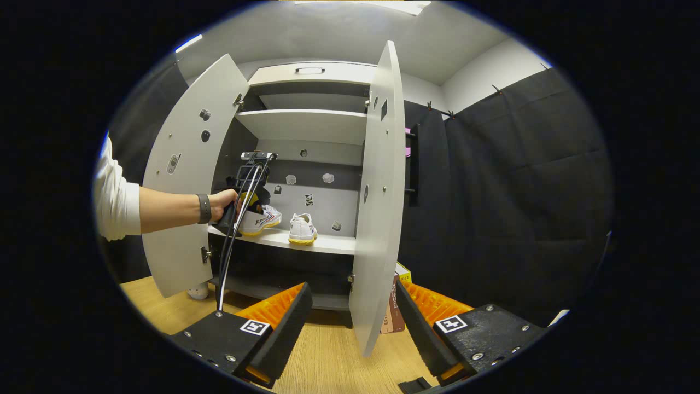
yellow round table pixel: No yellow round table in view
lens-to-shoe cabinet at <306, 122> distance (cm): 54.4
